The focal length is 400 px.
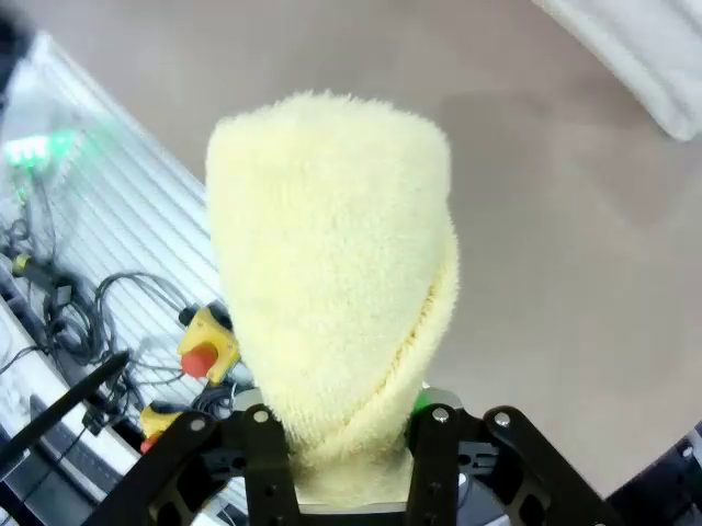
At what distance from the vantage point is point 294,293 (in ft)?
0.313

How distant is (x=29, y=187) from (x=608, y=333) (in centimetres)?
81.5

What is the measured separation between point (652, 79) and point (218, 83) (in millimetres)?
358

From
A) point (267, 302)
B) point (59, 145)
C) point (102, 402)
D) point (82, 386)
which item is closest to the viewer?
point (267, 302)

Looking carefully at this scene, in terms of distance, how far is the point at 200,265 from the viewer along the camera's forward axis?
524mm

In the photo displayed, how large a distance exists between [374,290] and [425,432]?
0.041 meters

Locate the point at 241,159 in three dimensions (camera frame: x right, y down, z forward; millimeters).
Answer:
(-27, -27, 92)

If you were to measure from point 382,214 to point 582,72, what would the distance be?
28.3 centimetres

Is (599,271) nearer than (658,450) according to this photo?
Yes

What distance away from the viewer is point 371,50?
0.281 m

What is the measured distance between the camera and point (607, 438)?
342 mm

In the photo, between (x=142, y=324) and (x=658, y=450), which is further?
(x=142, y=324)

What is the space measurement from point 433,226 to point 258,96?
0.879ft

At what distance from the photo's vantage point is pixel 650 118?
0.820 feet

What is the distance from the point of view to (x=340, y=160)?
88 millimetres

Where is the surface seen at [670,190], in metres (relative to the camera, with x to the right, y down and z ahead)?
(0.279, -0.072, 0.263)

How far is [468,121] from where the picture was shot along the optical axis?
28.4 cm

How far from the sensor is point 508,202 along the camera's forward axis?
29.7 cm

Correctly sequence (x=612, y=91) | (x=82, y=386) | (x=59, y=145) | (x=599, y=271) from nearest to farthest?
(x=612, y=91)
(x=599, y=271)
(x=82, y=386)
(x=59, y=145)

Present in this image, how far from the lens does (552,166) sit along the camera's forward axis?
0.281 meters

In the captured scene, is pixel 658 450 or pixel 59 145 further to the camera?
pixel 59 145

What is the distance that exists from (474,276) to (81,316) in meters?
0.641

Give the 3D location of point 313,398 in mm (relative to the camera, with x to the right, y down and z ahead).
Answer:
(-10, 33, 101)
